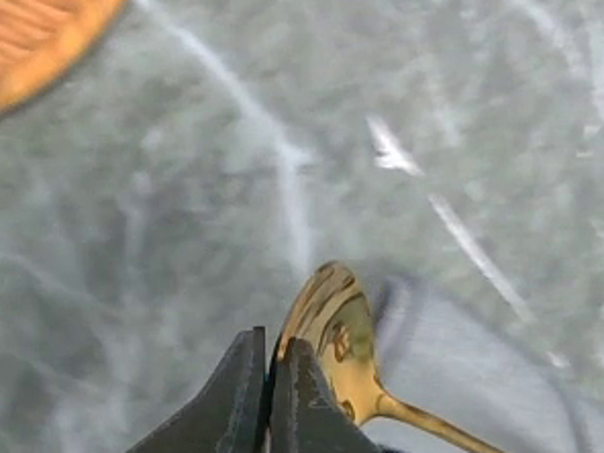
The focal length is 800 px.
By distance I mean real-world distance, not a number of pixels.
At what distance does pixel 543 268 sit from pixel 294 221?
10.6 cm

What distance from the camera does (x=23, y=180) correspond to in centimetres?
23.7

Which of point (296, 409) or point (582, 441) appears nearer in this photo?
point (296, 409)

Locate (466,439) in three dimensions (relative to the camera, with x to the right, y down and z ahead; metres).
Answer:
(0.053, 0.069, 0.256)

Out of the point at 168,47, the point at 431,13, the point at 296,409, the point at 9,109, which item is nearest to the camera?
the point at 296,409

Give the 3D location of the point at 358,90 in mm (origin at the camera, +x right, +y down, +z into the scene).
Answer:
(20, -48, 285)

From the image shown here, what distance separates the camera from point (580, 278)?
0.32 m

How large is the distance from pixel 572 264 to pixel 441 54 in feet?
0.32

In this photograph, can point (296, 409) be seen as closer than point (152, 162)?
Yes

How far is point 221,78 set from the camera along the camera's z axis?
265mm

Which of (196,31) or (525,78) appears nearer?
(196,31)

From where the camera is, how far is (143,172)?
0.824ft

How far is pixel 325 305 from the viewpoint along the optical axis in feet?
0.50

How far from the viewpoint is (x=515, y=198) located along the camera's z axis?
0.31 m

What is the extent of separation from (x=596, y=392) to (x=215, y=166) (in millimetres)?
176

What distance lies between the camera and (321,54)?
0.923ft

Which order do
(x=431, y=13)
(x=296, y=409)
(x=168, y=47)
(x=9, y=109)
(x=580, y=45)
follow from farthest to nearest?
(x=580, y=45) > (x=431, y=13) > (x=168, y=47) > (x=9, y=109) > (x=296, y=409)

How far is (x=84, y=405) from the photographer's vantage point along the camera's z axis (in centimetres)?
23.6

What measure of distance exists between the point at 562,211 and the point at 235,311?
141mm

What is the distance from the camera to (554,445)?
0.27 meters

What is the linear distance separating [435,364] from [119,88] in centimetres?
13.4

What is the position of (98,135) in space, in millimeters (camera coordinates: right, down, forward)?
(-62, -28, 247)

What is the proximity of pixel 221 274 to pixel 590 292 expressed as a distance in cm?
15.4
